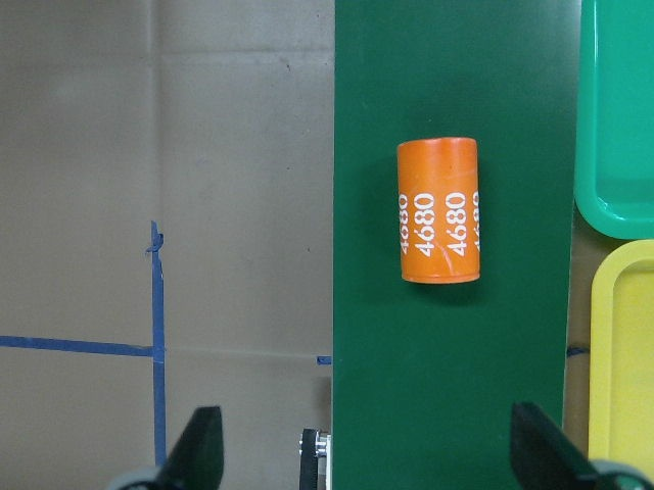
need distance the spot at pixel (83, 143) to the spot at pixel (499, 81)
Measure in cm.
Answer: Roughly 33.3 cm
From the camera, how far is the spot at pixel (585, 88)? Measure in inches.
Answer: Roughly 12.7 in
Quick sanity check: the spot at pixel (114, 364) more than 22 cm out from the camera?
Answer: Yes
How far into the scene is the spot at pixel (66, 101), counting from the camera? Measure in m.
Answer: Roughly 0.398 m
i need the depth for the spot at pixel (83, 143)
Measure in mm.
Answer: Roughly 399 mm
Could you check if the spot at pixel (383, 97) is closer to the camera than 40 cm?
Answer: Yes
